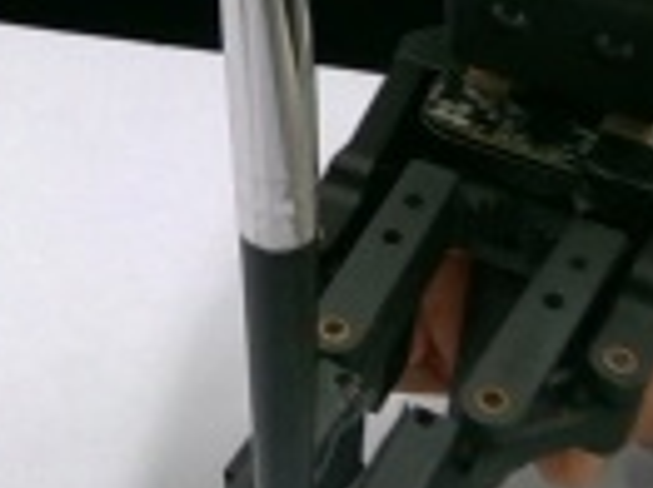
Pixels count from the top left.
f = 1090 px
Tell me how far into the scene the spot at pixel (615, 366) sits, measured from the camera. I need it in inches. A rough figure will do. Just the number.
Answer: 7
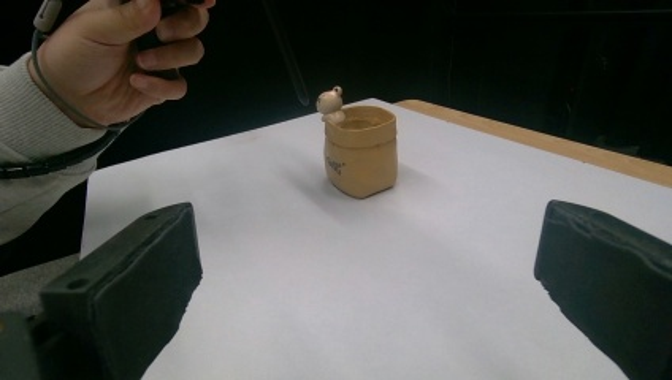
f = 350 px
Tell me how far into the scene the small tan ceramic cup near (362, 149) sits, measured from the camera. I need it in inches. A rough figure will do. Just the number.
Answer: 13
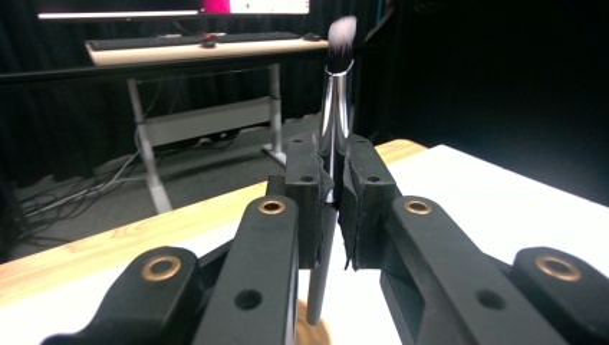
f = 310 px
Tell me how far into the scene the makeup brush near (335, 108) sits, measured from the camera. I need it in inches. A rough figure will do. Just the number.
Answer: 4
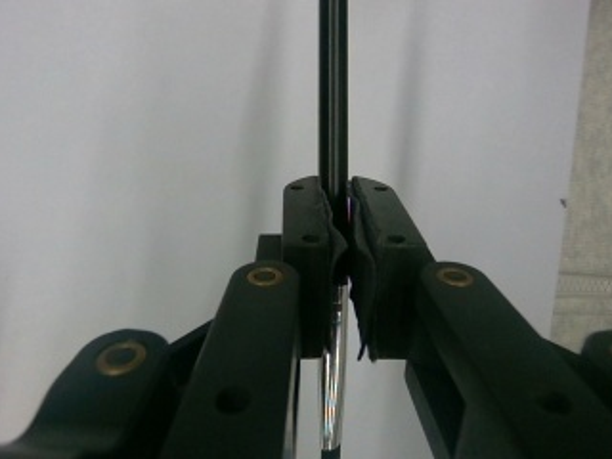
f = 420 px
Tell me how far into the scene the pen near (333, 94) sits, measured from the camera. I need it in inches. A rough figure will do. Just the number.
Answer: 4
